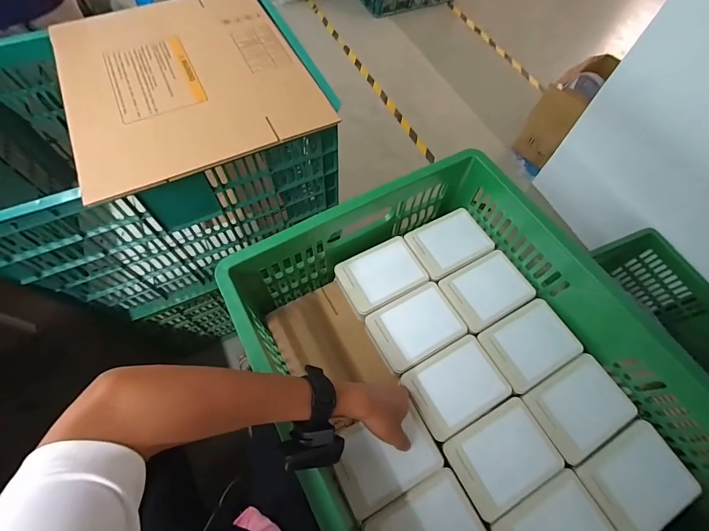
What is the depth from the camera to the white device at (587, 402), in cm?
48.4
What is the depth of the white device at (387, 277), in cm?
59.0
